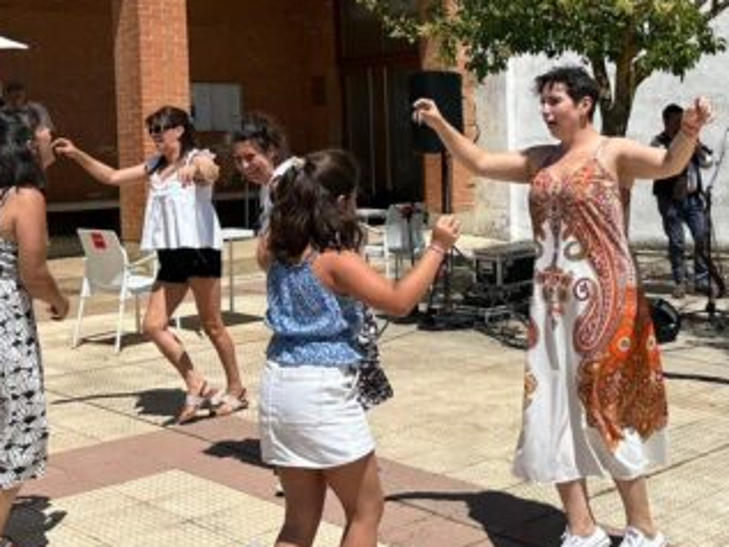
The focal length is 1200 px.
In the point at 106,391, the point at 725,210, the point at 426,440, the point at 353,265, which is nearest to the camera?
the point at 353,265

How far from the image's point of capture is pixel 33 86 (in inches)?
646

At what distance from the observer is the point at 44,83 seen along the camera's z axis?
16555mm

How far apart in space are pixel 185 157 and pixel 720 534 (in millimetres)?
3551

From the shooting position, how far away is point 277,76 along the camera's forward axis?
19166 mm

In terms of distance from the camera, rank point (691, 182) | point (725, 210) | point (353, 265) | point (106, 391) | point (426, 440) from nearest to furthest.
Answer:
point (353, 265), point (426, 440), point (106, 391), point (691, 182), point (725, 210)

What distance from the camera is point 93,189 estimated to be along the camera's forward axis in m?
17.3

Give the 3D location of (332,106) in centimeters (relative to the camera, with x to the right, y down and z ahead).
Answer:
(-50, -263, 1902)

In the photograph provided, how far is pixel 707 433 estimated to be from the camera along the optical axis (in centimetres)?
611

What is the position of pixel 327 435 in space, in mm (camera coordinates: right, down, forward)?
(-97, 439, 3287)

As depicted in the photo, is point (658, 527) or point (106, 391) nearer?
point (658, 527)

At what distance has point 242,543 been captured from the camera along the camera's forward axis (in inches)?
187

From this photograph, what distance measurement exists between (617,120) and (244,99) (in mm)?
10044

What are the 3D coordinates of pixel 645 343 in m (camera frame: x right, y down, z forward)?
(0.99, 0.25, 4.16)

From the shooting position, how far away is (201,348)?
30.5 feet

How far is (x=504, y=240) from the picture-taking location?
16.2 metres

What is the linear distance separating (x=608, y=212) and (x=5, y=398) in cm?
224

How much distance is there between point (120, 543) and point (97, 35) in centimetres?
1327

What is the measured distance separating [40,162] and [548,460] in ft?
7.81

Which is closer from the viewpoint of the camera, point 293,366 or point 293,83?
point 293,366

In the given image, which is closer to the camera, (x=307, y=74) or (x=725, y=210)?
(x=725, y=210)

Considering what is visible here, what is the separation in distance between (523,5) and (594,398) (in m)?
5.00

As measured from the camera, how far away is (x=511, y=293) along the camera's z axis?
10014 mm
